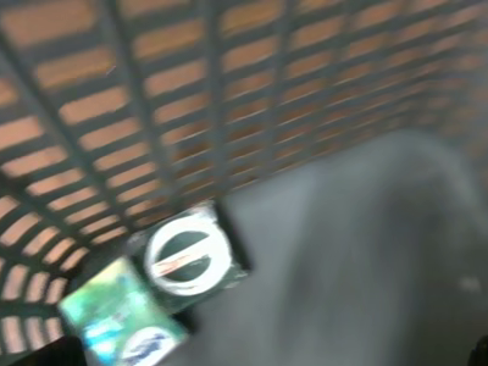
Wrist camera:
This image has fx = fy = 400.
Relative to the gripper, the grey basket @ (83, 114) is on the left.
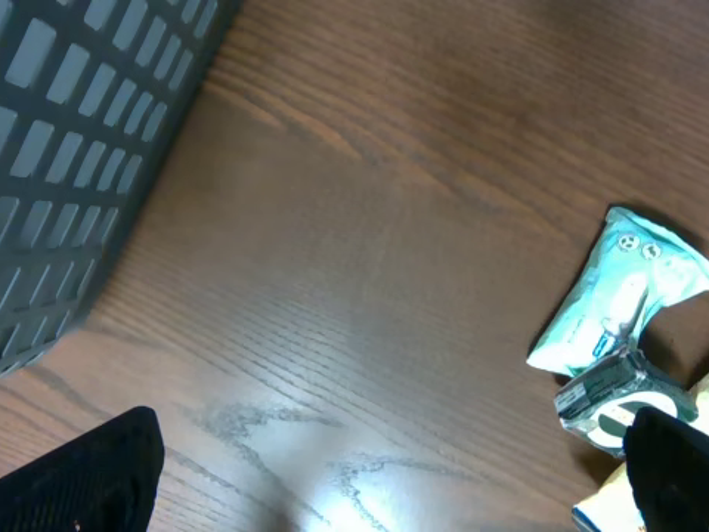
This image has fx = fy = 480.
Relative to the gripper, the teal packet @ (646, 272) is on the right.
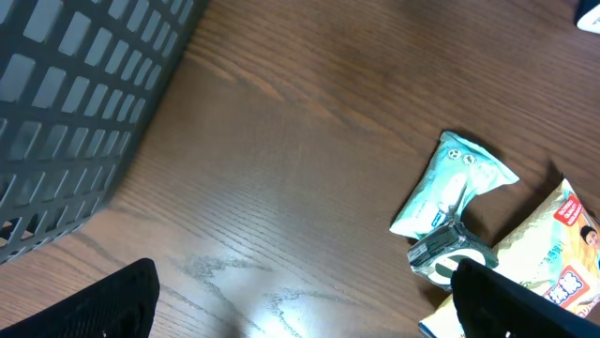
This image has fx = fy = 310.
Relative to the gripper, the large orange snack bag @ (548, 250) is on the right.
